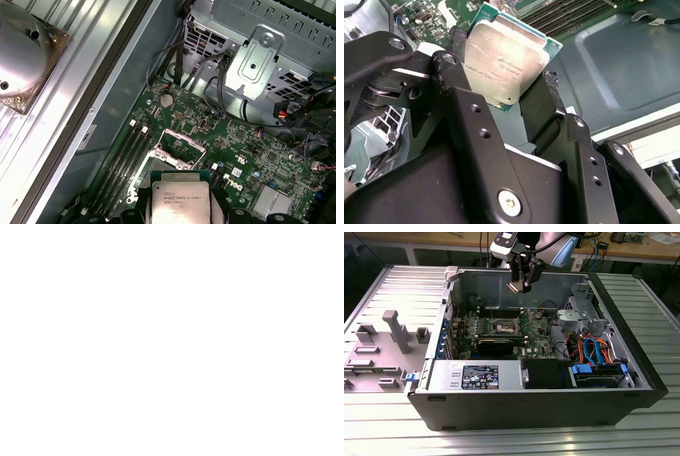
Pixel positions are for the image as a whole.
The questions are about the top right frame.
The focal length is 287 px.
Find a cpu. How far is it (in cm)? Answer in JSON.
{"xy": [506, 70], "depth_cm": 14.8}
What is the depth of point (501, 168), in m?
0.07
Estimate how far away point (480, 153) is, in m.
0.07
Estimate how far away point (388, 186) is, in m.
0.06
